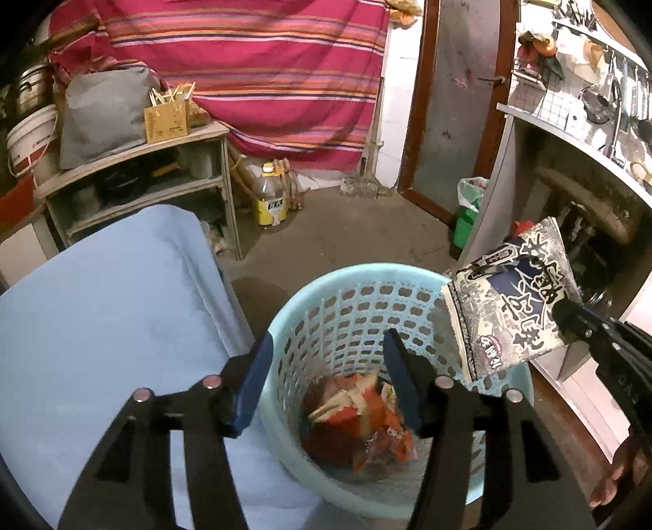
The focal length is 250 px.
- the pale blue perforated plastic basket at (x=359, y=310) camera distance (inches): 11.5
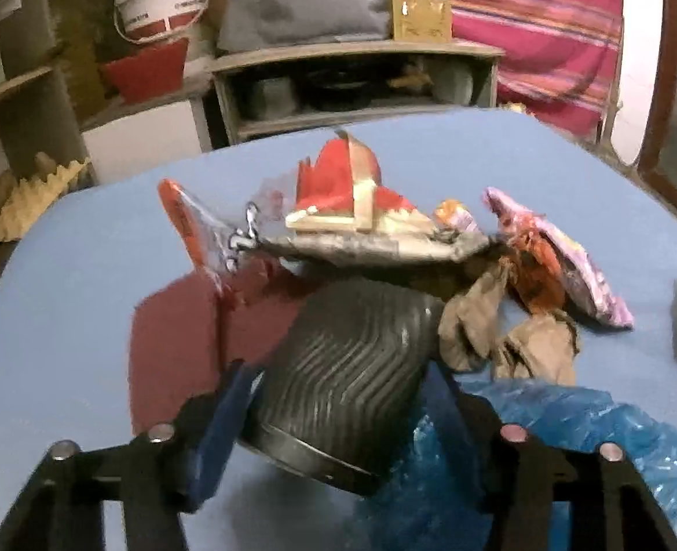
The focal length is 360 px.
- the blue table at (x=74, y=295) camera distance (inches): 9.2
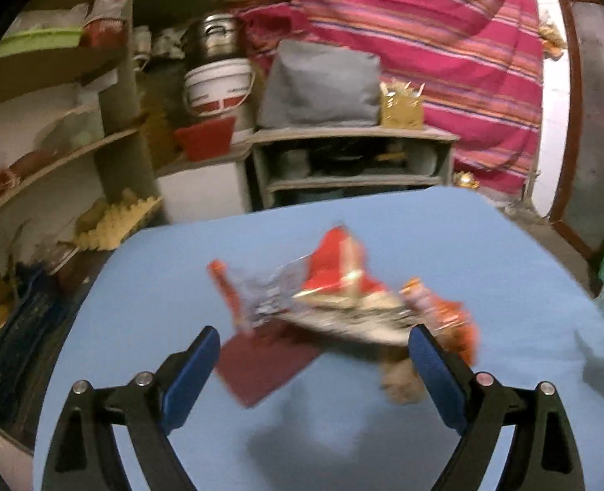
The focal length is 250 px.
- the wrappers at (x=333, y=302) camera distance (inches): 6.9
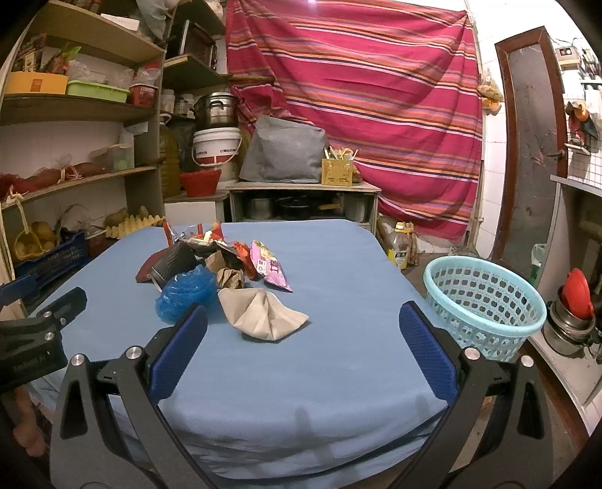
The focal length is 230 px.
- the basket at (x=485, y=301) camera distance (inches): 14.6
